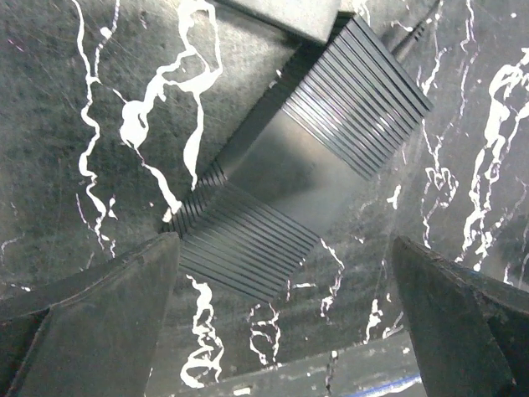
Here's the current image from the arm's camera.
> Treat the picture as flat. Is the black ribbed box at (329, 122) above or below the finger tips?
above
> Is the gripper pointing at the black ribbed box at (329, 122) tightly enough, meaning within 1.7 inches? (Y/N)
Y
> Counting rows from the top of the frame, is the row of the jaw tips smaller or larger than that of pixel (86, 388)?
smaller
